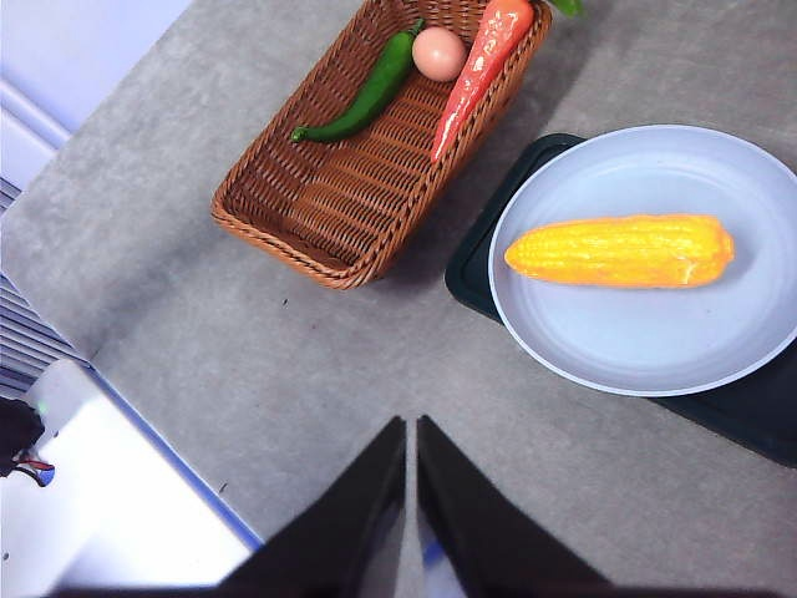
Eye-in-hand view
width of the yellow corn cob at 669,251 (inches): 1.7
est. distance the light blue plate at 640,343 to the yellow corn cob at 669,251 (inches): 2.5
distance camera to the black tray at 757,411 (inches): 12.6
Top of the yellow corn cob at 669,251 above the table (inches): 2.2
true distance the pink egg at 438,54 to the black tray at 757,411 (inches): 14.5
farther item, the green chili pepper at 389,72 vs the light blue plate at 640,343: green chili pepper
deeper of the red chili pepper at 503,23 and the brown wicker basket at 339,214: brown wicker basket
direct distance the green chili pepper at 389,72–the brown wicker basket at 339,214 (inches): 5.6
